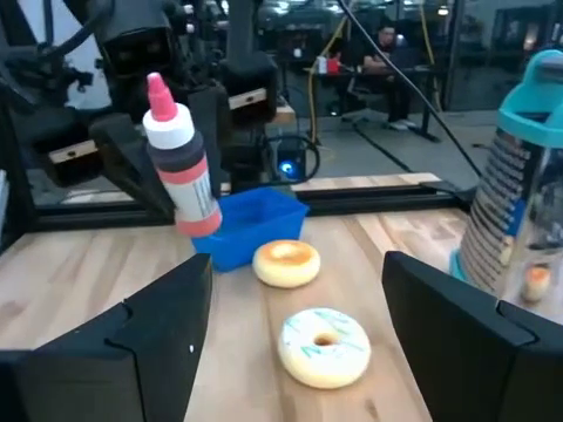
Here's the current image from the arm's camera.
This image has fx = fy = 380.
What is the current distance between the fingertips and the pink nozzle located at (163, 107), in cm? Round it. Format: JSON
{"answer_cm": 14}
